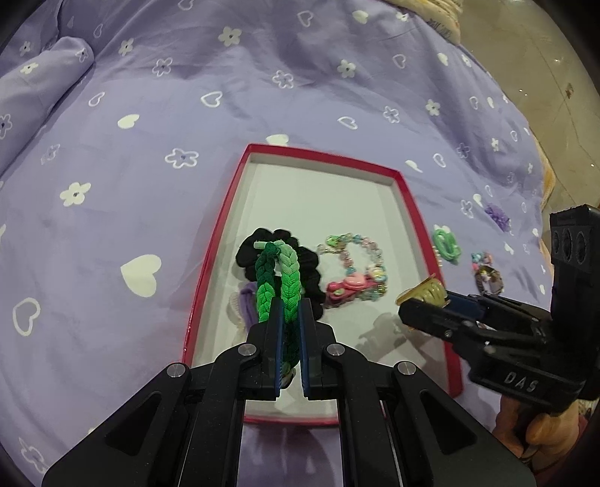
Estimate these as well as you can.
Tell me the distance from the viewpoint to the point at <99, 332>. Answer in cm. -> It's roughly 12.0 cm from the lens.
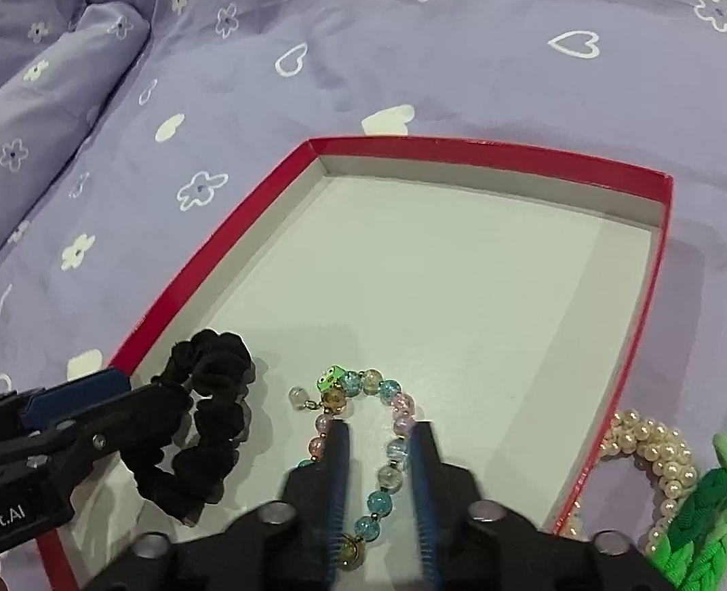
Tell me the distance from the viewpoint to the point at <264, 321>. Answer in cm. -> It's roughly 19.9 cm from the lens.
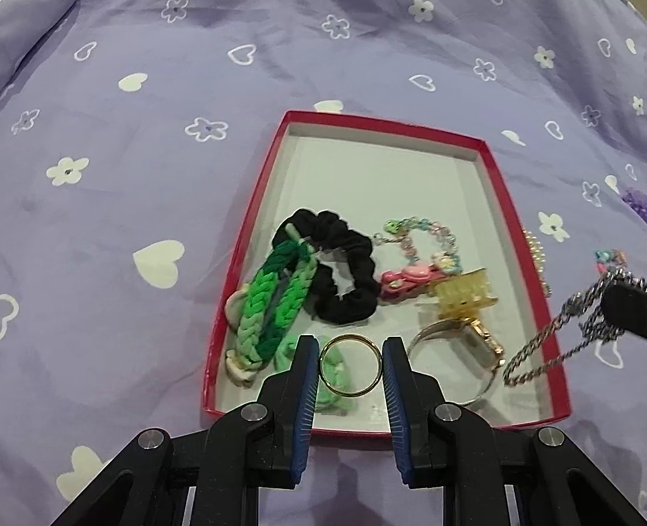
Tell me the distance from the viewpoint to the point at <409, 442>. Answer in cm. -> It's roughly 6.9 cm from the lens.
